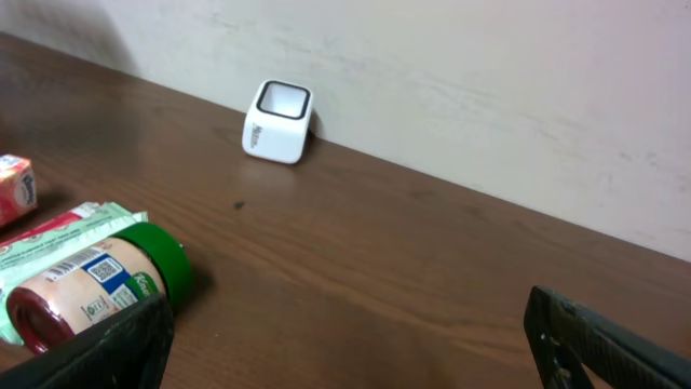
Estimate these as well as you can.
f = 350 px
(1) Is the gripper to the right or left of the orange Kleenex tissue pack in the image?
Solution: right
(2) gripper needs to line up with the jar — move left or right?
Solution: left
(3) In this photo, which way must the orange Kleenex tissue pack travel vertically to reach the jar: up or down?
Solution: down
